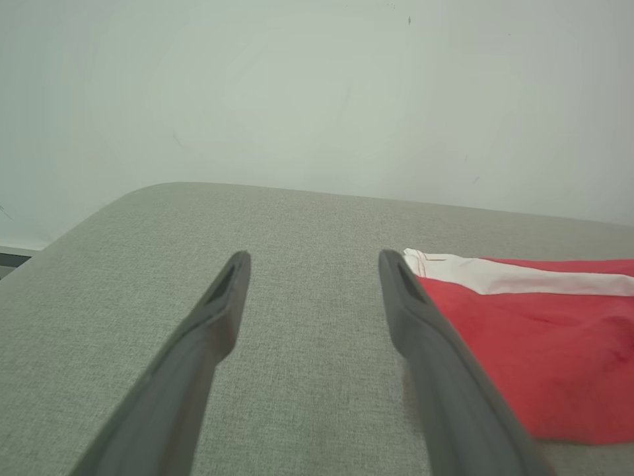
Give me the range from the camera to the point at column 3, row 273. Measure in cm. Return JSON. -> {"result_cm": 73.1}
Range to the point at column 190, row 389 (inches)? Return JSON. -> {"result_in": 2.6}
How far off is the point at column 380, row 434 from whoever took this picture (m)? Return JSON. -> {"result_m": 0.192}
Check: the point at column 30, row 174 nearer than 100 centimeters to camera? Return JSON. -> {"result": true}
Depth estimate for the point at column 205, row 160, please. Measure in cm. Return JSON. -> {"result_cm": 63.6}
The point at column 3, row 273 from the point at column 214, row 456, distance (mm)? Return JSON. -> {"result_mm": 894}
